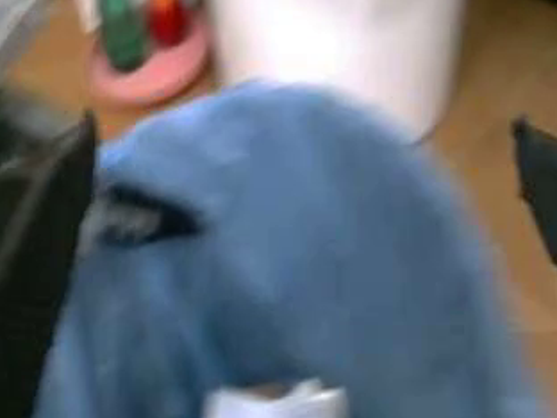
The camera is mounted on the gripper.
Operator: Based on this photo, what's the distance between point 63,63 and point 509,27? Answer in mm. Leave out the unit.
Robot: 754
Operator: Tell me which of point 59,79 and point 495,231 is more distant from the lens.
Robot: point 59,79
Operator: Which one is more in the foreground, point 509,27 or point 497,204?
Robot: point 497,204
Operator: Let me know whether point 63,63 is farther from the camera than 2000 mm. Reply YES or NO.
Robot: NO
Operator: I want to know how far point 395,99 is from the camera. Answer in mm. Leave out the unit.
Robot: 744
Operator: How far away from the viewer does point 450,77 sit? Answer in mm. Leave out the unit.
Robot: 831
